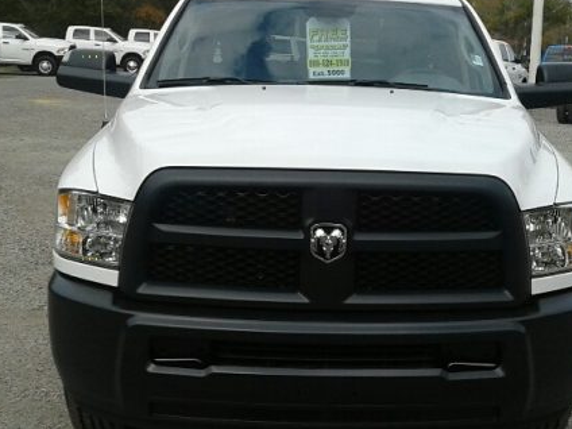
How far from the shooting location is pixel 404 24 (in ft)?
14.6

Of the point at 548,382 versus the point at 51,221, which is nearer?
the point at 548,382

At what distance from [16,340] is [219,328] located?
7.38 feet

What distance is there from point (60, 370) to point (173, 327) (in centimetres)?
53

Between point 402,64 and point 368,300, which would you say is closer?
point 368,300

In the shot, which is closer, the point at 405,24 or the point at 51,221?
the point at 405,24

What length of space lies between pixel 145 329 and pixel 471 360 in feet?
3.41

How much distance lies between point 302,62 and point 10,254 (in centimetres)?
337

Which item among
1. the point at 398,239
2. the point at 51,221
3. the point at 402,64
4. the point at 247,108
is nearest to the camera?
the point at 398,239

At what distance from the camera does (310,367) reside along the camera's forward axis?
9.51 feet

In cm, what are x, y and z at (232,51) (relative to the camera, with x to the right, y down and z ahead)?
(-25, -76, 428)

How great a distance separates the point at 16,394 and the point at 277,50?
6.27 feet

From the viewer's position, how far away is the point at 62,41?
123 ft

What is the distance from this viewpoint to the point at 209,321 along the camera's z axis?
2898 mm

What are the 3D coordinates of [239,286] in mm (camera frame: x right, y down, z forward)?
(-147, 229, 2947)

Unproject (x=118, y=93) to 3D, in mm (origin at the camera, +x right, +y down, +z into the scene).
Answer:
(-815, -589, 4518)

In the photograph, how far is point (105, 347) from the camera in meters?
2.98

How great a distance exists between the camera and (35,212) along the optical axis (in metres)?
8.26

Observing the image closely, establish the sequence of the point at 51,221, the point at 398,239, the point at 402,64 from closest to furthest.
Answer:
the point at 398,239 < the point at 402,64 < the point at 51,221

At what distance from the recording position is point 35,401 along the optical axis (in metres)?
3.99

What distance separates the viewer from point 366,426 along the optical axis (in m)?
2.94

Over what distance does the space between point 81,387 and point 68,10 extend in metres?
55.8

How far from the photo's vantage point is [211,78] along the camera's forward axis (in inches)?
164
